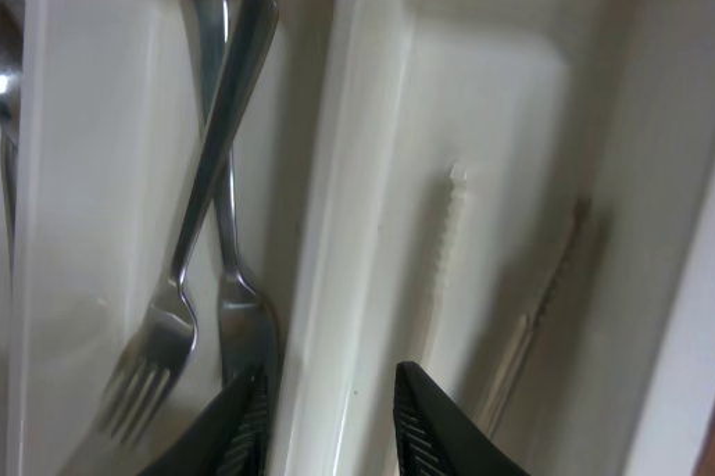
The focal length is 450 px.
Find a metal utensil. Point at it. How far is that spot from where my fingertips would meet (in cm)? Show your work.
Where the fingertips would meet: pixel (329, 386), depth ≈ 9.5 cm
Metal utensil: pixel (153, 360), depth ≈ 20.4 cm
Forward = object depth - fingertip depth = 20.4 - 9.5 = 10.9 cm
Right of the fingertips ≈ -8.1 cm
Down from the fingertips ≈ 2.7 cm
Distance = √(forward² + right² + down²) = √(10.9² + (-8.1)² + 2.7²) = 13.8 cm
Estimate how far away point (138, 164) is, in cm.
19.3
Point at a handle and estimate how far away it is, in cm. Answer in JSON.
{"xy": [257, 18], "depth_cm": 17.5}
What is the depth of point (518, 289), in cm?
17.0
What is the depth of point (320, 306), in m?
0.143
